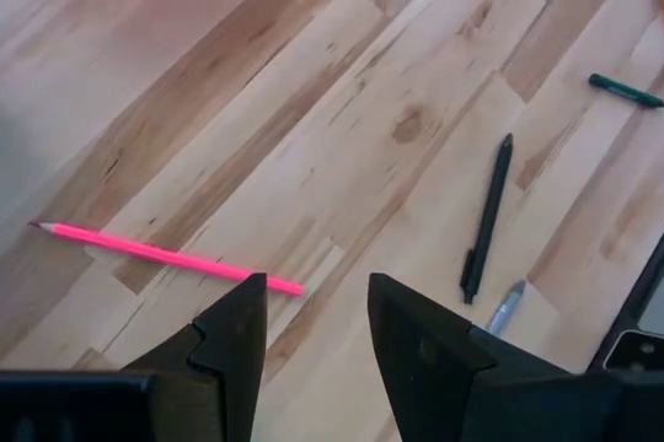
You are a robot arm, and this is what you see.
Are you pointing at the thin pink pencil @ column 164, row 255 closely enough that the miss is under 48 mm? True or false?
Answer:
False
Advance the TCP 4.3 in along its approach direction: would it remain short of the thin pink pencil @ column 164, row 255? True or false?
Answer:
True
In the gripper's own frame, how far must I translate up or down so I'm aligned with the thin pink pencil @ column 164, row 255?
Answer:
Down: 51 mm
